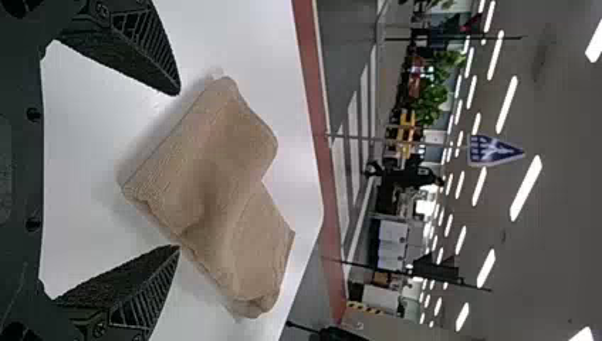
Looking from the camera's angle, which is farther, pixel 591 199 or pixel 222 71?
pixel 591 199

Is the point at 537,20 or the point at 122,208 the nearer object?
the point at 122,208

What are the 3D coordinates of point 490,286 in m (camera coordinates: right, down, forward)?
(3.379, 2.091, 5.437)

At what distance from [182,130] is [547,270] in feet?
15.055

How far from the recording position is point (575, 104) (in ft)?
11.351

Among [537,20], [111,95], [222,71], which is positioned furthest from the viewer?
[537,20]

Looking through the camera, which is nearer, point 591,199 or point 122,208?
point 122,208

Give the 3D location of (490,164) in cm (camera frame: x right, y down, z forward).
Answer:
(183.4, -4.9, 295.8)

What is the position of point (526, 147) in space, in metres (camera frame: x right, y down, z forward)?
(3.554, -0.350, 4.814)

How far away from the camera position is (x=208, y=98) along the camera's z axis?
32.9 centimetres

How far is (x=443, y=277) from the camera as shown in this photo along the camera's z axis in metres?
5.471

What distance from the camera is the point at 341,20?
3.973 meters

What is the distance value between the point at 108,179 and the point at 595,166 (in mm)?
4024

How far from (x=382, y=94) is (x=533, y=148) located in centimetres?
381.3

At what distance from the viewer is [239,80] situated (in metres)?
0.423

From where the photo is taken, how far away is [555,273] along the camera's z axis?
3364 mm

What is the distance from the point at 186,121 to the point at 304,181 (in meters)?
0.435

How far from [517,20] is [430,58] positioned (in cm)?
588.5

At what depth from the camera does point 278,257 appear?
0.533m

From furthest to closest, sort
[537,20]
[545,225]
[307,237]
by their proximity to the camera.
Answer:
1. [537,20]
2. [545,225]
3. [307,237]

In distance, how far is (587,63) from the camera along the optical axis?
3.356 meters

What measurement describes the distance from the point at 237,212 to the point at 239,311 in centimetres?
23.4

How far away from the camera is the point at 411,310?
867.8cm
